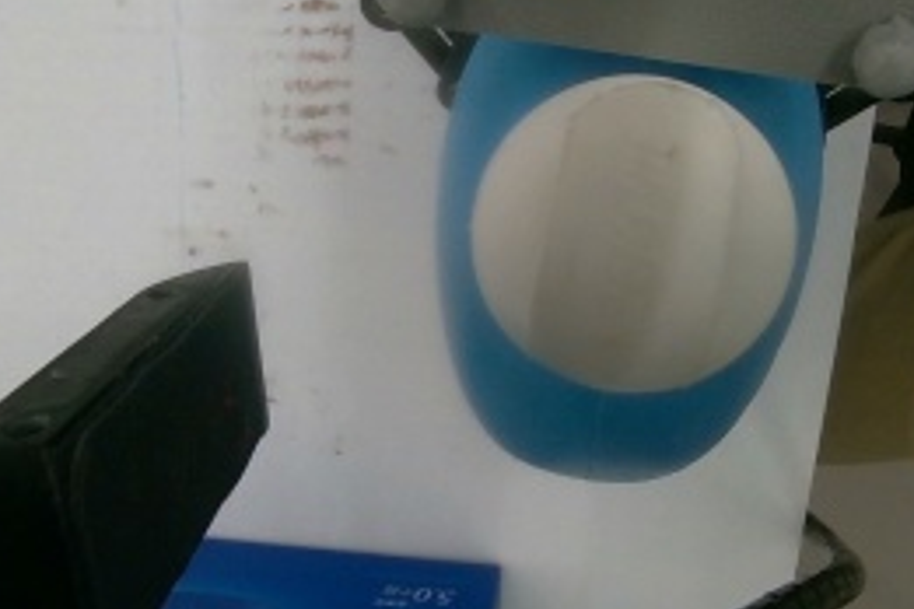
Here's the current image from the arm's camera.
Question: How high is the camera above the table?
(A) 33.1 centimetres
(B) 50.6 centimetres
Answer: (A)

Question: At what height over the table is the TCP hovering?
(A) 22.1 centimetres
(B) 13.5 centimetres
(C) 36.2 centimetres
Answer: (A)

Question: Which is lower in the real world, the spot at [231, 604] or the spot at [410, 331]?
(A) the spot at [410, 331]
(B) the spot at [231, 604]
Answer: (A)

